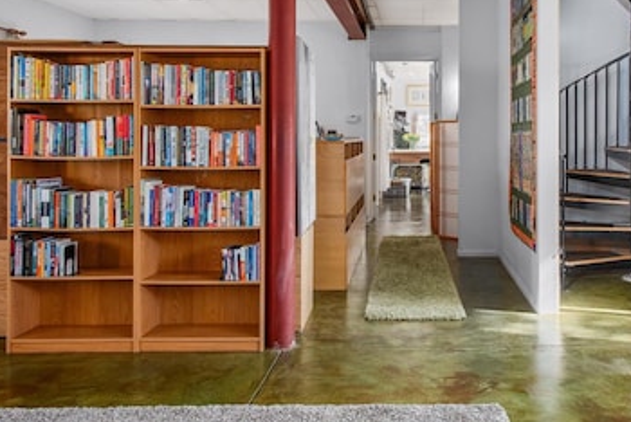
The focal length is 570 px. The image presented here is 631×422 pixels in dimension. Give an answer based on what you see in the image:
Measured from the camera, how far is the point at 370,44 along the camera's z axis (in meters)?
8.43

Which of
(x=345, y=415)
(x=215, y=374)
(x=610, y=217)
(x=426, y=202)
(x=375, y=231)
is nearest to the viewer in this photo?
(x=345, y=415)

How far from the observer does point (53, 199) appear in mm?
3733

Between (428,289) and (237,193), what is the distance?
1984 millimetres

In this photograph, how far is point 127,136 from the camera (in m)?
3.62

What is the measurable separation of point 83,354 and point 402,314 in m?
2.00

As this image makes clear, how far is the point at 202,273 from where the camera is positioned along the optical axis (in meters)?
3.88

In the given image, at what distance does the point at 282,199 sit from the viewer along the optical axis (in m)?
3.54

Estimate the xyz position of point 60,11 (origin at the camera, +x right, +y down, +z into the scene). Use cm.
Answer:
(-325, -261, 782)

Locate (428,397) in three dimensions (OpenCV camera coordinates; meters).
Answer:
(0.56, 0.89, 2.85)

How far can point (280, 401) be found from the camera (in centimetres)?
295

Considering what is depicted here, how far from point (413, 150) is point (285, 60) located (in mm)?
11110

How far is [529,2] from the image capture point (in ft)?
13.4

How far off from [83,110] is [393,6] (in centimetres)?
447

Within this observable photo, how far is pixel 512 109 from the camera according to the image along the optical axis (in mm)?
4937

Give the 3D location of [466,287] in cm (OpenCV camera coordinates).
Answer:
(129, 65, 485)

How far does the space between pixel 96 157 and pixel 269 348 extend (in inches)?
60.5

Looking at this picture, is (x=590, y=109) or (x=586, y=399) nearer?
(x=586, y=399)

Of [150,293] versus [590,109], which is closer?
[150,293]

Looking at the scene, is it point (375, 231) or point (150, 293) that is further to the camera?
point (375, 231)

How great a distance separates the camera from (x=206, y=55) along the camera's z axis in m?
3.64

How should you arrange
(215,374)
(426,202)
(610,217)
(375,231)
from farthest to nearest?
(426,202)
(375,231)
(610,217)
(215,374)

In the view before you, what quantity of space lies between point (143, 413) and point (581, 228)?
149 inches
